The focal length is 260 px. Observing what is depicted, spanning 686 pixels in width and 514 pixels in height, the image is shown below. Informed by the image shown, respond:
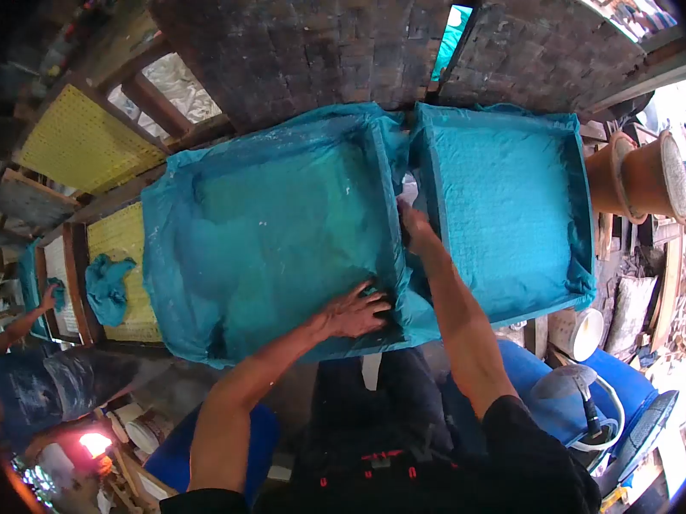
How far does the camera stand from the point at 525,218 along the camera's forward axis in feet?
1.87

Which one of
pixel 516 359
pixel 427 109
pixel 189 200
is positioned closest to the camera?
pixel 427 109

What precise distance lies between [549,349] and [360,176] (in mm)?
1608

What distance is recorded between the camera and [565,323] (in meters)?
1.06

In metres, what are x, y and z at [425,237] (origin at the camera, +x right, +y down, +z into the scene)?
(0.157, -0.038, 0.480)

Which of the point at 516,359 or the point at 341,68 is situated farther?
the point at 516,359

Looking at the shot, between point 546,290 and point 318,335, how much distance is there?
2.069ft

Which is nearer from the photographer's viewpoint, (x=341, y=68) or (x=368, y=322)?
(x=341, y=68)

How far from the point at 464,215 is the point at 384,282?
0.822 feet

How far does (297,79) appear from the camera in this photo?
431 mm

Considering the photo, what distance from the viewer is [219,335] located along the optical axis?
581mm

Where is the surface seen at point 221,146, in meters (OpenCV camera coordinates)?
(-0.275, -0.247, 0.506)

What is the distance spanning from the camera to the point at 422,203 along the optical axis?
610mm

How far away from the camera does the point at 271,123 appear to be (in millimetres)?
556

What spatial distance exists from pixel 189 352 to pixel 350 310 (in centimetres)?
42.7

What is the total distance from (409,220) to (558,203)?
19.58 inches

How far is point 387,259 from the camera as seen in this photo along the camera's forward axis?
552 millimetres

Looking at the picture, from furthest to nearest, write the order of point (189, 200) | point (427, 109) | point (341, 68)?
point (189, 200)
point (427, 109)
point (341, 68)

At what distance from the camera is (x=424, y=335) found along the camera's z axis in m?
0.54

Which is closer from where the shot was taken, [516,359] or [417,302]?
[417,302]

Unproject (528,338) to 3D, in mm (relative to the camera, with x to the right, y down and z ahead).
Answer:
(1073, 475, 1187)

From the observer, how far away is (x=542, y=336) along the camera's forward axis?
1.14 meters

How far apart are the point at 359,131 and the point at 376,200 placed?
17.2cm
